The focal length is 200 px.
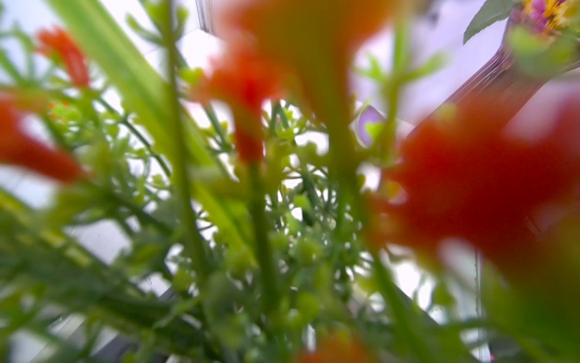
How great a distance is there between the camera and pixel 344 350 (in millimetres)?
65

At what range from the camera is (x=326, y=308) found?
0.071m

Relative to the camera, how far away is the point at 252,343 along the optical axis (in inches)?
2.40

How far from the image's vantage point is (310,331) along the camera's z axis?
0.067 m

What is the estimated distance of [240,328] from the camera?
2.75 inches

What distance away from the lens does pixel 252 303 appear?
2.84 inches

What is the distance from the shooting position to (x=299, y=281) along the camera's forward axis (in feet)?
0.243

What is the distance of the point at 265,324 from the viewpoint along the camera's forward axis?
0.070m

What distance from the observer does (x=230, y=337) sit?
7.0 cm
